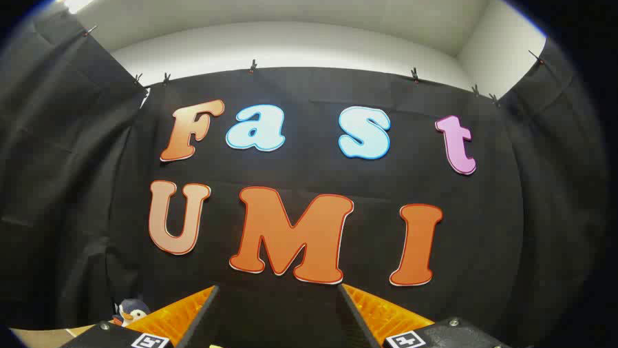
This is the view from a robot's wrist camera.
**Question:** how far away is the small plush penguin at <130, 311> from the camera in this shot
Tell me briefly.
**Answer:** The range from the camera to the small plush penguin at <130, 311> is 36.0 centimetres.

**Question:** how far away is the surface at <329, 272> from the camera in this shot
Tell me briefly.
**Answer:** The range from the camera to the surface at <329, 272> is 63.1 centimetres.

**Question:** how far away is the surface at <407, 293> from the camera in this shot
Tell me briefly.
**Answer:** The range from the camera to the surface at <407, 293> is 59.2 centimetres.

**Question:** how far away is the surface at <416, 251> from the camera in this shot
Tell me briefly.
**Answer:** The range from the camera to the surface at <416, 251> is 65.0 centimetres.

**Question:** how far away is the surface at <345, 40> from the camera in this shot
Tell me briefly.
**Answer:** The range from the camera to the surface at <345, 40> is 129.8 centimetres.

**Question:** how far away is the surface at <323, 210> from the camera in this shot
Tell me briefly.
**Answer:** The range from the camera to the surface at <323, 210> is 71.8 centimetres.

